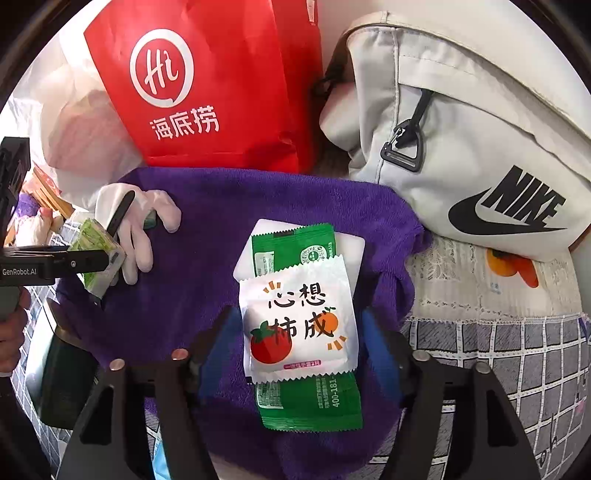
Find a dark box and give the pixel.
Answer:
(67,377)

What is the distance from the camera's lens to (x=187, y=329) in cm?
15.5

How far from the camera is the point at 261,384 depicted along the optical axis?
4.10 inches

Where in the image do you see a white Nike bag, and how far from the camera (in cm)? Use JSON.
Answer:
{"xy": [480, 148], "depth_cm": 10.7}

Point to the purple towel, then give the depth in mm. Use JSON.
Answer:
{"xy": [207, 266], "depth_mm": 185}

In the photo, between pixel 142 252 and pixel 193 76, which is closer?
pixel 193 76

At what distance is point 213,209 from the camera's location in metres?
0.218

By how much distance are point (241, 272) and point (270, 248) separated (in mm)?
26

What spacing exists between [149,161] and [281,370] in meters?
0.298

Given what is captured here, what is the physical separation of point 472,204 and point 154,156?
0.343 meters

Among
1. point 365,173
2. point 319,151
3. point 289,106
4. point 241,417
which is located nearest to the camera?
point 241,417

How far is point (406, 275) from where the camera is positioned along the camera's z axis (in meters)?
0.132

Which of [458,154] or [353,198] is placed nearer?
[458,154]

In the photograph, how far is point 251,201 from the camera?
8.27 inches

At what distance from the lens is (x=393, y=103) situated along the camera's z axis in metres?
0.133

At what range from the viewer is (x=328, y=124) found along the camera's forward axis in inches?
6.85

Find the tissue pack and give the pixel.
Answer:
[96,235]

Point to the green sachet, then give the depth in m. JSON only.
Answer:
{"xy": [296, 247], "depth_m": 0.145}

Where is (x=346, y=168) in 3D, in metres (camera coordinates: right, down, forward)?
(0.051, -0.092, 0.238)

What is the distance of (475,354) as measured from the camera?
12.2cm

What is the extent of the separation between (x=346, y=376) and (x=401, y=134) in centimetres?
16.2

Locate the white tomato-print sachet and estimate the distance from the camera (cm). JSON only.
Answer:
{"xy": [299, 318], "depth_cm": 11.3}

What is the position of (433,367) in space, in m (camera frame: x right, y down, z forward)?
(0.048, 0.042, 0.064)
